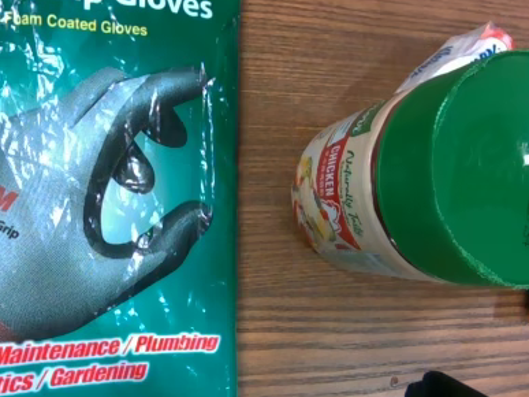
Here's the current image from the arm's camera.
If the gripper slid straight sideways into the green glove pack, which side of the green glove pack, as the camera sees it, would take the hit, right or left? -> right
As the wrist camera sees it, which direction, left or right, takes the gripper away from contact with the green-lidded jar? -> left
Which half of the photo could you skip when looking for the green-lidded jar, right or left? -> left
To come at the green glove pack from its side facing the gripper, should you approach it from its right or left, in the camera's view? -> right
